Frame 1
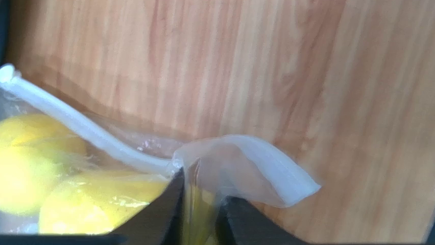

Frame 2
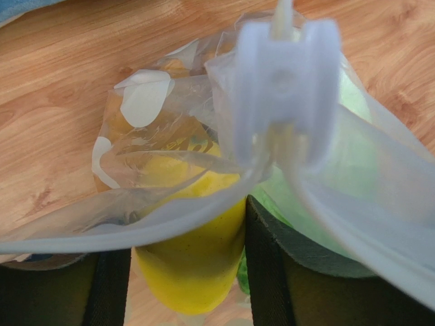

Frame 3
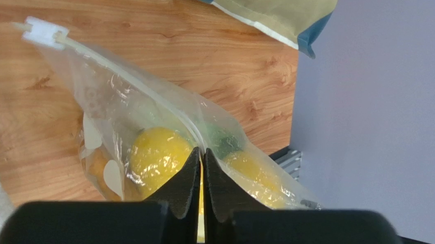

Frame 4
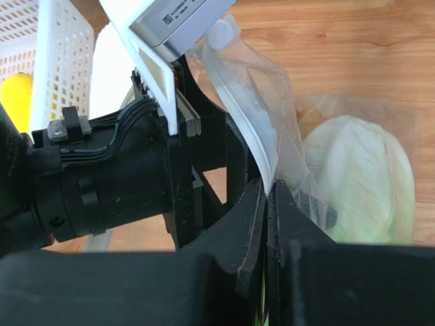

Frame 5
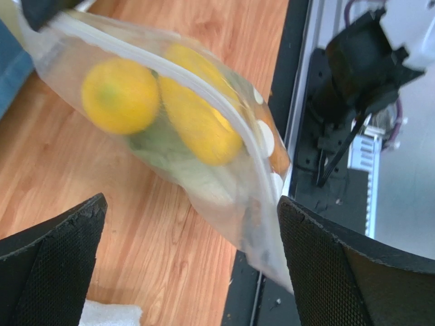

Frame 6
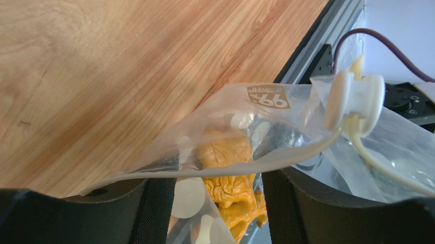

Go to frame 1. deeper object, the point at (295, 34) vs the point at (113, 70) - The point at (113, 70)
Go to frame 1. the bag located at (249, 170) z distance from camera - 16.3 centimetres
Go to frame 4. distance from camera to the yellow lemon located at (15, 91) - 44.4 centimetres
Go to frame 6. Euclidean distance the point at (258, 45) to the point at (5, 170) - 22.1 centimetres
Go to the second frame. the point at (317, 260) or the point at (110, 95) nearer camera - The point at (317, 260)
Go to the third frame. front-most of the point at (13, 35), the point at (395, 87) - The point at (13, 35)
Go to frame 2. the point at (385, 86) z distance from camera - 32.0 centimetres
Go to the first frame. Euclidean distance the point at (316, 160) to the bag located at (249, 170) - 3.3 centimetres
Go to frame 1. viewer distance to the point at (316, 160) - 15.8 centimetres
